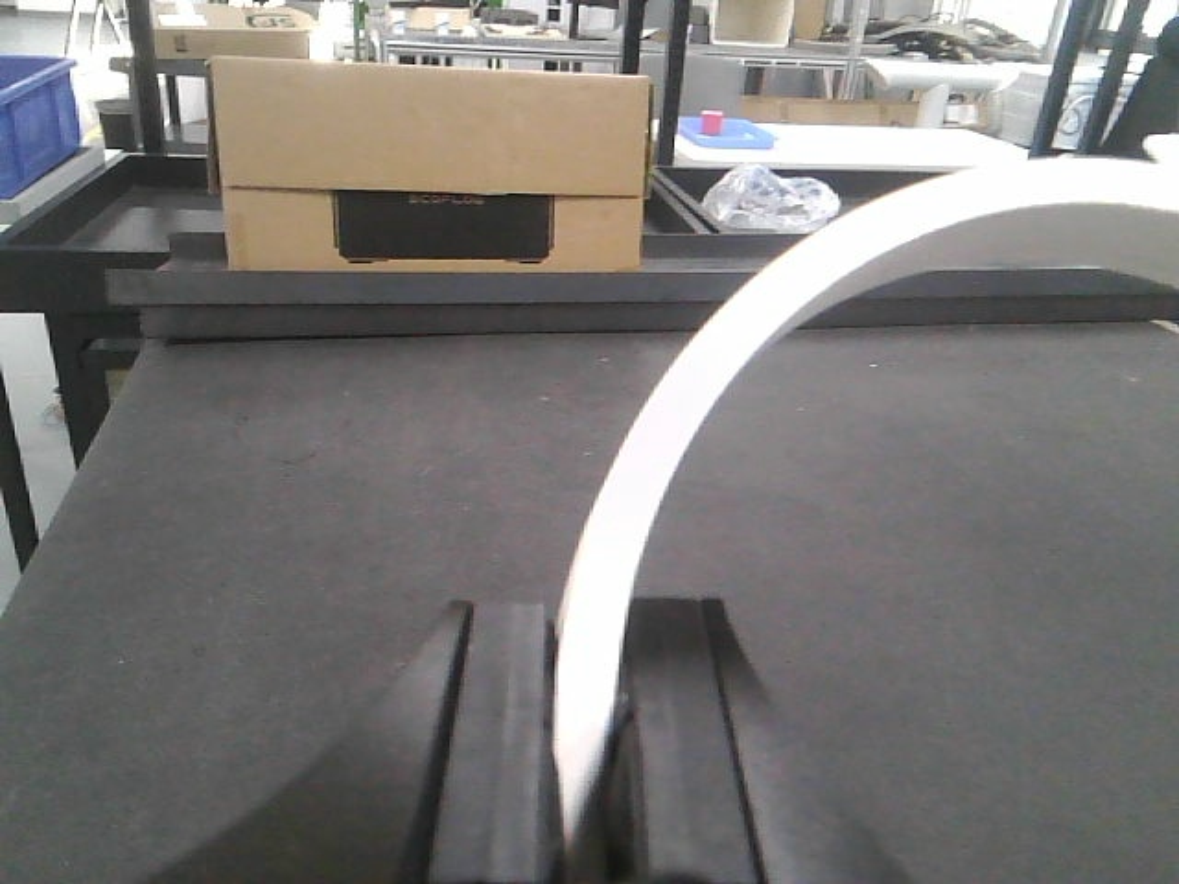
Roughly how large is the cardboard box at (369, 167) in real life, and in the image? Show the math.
Physical span ~ 46.2 cm
Edge pixels: (218, 162), (643, 176)
Span in pixels = sqrt((643 - 218)**2 + (176 - 162)**2) = 425 px
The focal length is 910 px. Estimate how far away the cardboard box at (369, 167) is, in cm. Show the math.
Distance from the camera = focal length * physical span / span in pixels = 910 * 46.2 / 425 = 98.9 cm
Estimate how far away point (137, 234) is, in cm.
155.6
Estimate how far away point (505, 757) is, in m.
0.080
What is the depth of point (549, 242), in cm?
106.3
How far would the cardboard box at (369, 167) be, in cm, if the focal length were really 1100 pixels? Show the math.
Distance from the camera = focal length * physical span / span in pixels = 1100 * 46.2 / 425 = 119.6 cm
